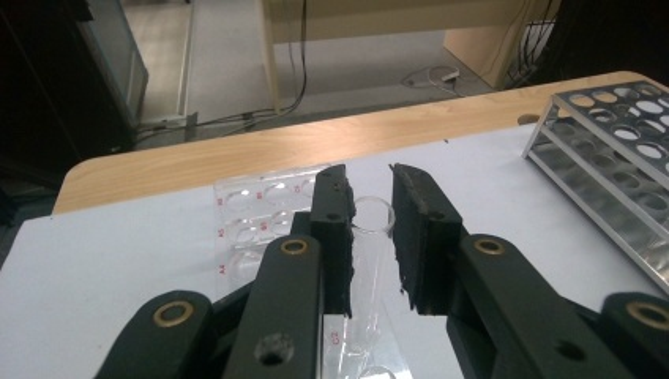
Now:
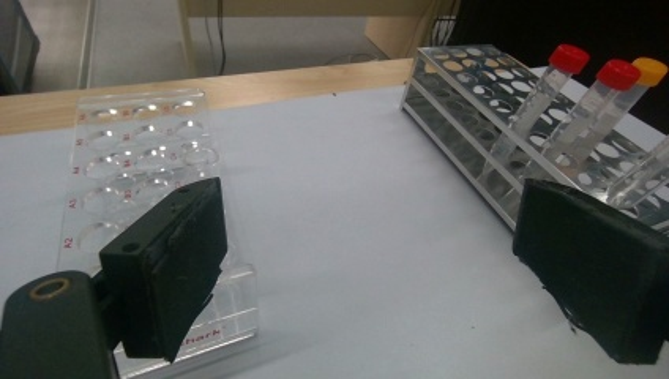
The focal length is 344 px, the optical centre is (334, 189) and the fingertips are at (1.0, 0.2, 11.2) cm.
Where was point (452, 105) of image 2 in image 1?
[600, 160]
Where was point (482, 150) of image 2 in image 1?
[650, 222]
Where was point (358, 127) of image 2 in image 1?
[478, 181]
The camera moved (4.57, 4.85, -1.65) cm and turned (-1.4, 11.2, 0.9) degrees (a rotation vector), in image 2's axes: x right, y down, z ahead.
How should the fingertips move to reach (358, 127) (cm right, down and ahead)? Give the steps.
Match in image 1: (478, 181)
Lens distortion: small
With the camera's turn undone = (478, 181) rotated by (1.4, -11.2, -0.9) degrees = (404, 172)
Parallax in x = 404 − 358 = 46 px
Pixels from centre = 404 − 334 = 70 px
Depth = (focal length × move right − pixels from centre × move ahead) ÷ parallax = (344 × 4.57 − 70 × (-1.65)) ÷ 46 = (1572.08 − (-115.5)) ÷ 46 = 1687.58 ÷ 46 = 36.7 cm
Right of the camera ≈ 2.7 cm
Down from the camera ≈ -6.7 cm
From the fingertips = (right, down, depth) − fingertips = (2.7, -6.7, 36.7) − (1.0, 0.2, 11.2) = (1.7, -6.9, 25.5) cm
Is that point where the fingertips would close? no
